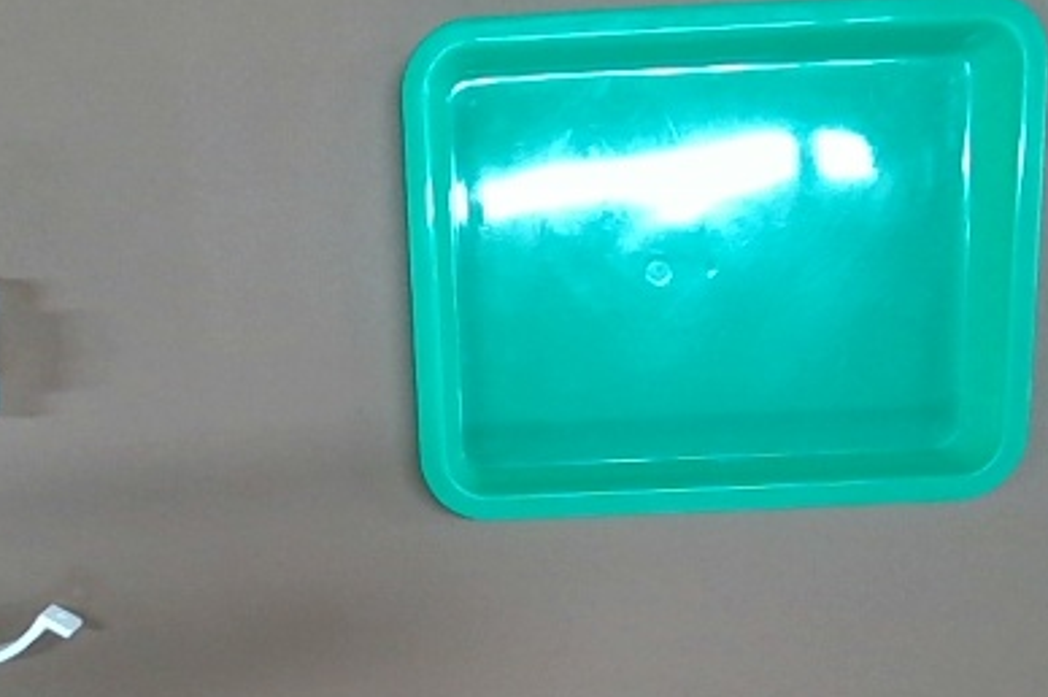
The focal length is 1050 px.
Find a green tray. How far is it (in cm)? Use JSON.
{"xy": [717, 249], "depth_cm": 57.7}
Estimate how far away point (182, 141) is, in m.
0.58
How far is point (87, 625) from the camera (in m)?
0.63
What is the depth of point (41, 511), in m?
0.62
